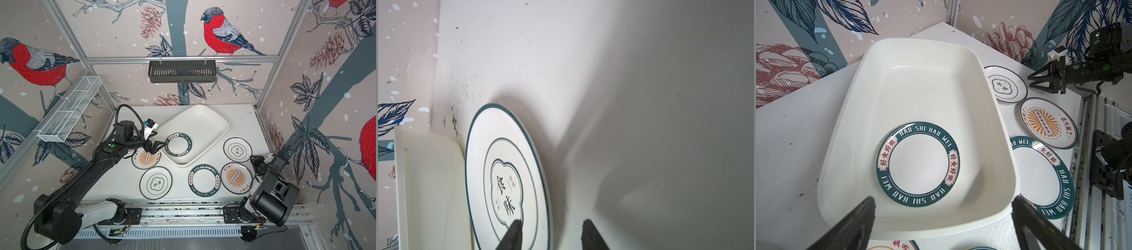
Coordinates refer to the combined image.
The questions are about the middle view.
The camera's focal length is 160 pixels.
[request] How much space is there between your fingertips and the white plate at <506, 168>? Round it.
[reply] 9 cm
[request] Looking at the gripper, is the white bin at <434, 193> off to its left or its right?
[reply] left
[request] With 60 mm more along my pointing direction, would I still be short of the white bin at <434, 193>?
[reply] yes
